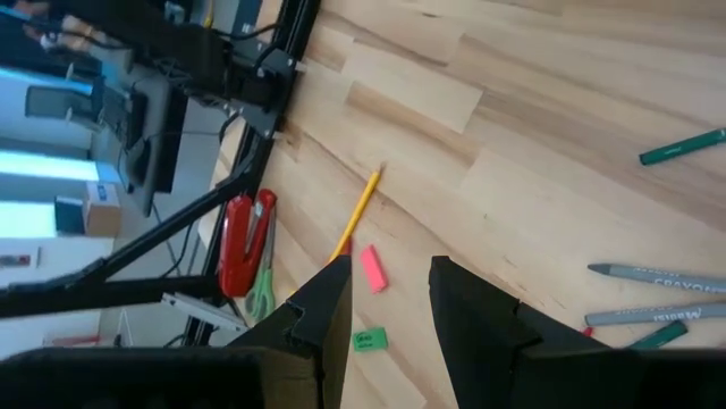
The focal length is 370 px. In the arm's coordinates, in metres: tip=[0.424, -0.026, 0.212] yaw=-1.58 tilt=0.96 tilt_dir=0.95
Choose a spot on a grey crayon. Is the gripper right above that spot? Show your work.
Grey crayon: pixel (669, 278)
Spot straight below the gripper: (613, 261)
Gap right in the picture ≈ 0.028 m
Gap up in the picture ≈ -0.010 m
Picture right, in the arm's axes = (cos(yaw), sin(yaw)) = (cos(-1.58), sin(-1.58)) = (-0.009, -1.000)
Picture up, in the arm's axes = (-sin(yaw), cos(yaw)) = (1.000, -0.009)
Move = gap right * picture right + gap up * picture up = 0.028 * (-0.009, -1.000) + (-0.010) * (1.000, -0.009) = (-0.010, -0.028) m
New position = tip + move = (0.424, -0.026) + (-0.010, -0.028) = (0.414, -0.054) m
Length of the move = sqrt((-0.010)^2 + (-0.028)^2) = 0.030 m
Lined up (within 0.02 m)? 0.030 >= 0.02, so no
